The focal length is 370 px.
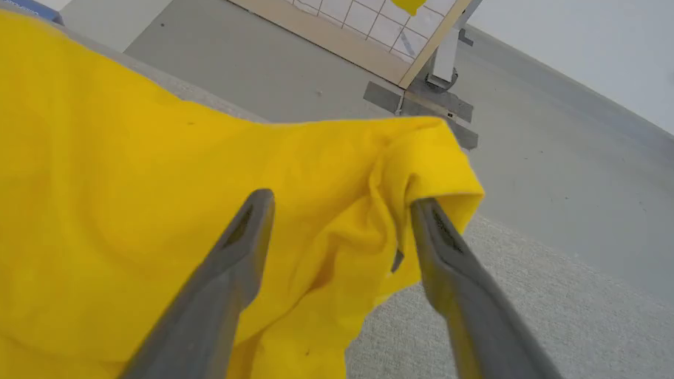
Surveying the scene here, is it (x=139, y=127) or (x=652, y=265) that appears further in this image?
(x=652, y=265)

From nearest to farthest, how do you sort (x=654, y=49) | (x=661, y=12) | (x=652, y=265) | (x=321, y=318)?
(x=321, y=318)
(x=661, y=12)
(x=654, y=49)
(x=652, y=265)

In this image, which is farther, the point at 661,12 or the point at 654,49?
the point at 654,49

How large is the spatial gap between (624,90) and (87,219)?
980mm

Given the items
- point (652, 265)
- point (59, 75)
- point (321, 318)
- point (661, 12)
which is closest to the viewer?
point (321, 318)

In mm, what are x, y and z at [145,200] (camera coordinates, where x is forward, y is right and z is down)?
(147, -78, 5)

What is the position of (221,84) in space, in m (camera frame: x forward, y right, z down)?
(0.621, -0.200, -0.182)

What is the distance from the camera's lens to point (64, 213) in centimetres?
13.5

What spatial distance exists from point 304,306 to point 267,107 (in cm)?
54.6

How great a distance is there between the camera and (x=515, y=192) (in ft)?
2.372

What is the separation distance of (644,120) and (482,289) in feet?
3.323

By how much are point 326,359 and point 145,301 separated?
6.8 centimetres

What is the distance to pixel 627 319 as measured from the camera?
0.244m

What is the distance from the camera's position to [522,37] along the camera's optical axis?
739mm

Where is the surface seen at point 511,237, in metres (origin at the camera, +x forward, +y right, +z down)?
(0.248, 0.117, 0.032)

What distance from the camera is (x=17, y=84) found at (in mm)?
144

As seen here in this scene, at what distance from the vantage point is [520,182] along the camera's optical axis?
0.735 metres

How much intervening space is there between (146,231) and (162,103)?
0.201 ft

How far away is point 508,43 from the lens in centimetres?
76.2

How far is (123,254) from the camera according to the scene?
13.8 centimetres

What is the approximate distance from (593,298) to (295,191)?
0.222 metres

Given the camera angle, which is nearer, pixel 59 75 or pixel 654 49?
pixel 59 75

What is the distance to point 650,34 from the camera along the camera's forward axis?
653 millimetres
